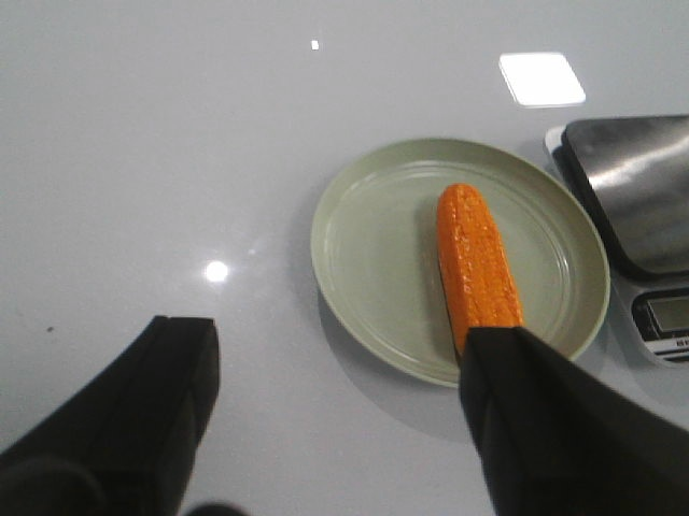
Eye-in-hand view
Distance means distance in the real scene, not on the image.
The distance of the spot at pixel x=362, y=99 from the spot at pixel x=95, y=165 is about 22.2 cm.
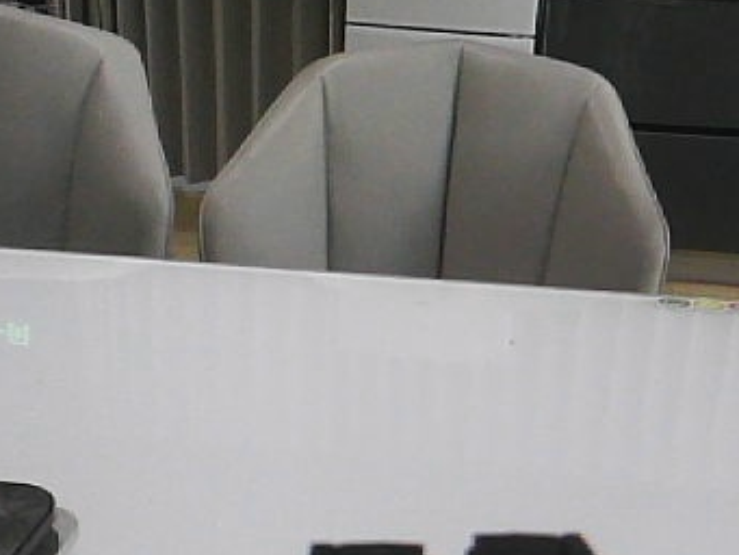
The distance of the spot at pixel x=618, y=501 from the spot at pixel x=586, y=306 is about 30.9 cm.
